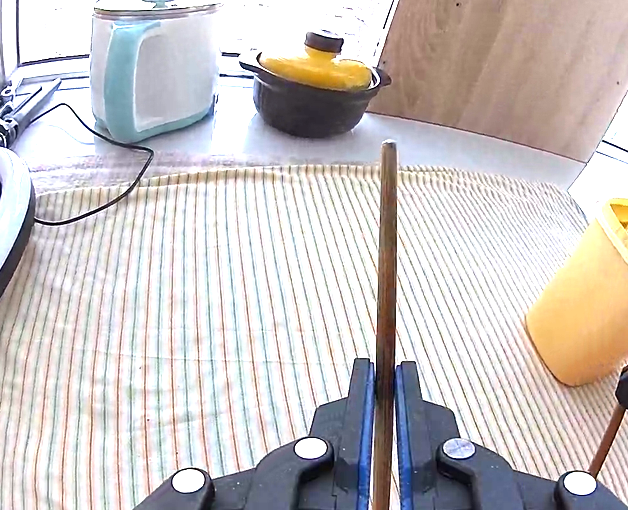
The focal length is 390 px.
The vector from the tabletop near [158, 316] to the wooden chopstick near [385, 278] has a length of 201 millimeters.
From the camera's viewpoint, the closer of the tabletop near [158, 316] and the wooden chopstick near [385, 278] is the wooden chopstick.
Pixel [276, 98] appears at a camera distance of 438 millimeters.
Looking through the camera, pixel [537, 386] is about 275 millimeters away.
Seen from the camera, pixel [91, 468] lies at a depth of 179 millimeters.
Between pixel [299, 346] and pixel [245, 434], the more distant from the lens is pixel [299, 346].
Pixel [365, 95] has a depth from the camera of 440 millimeters.
